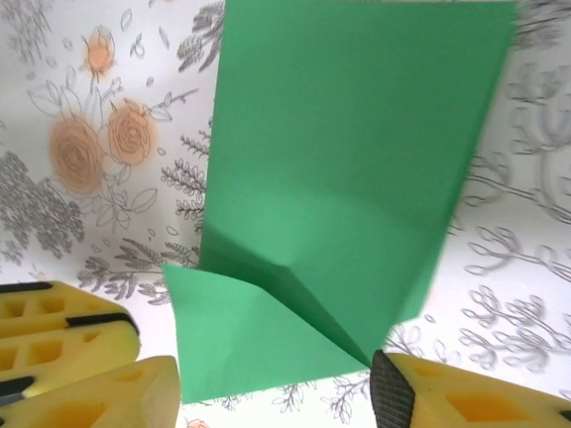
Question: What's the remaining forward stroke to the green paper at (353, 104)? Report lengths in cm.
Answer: 6.5

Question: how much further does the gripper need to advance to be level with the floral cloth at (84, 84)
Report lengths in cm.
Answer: 12.6

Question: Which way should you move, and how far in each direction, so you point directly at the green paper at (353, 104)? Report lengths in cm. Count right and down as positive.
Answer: (2.6, -5.3)

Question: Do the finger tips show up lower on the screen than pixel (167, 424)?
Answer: no

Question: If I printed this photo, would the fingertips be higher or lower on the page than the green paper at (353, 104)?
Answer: lower

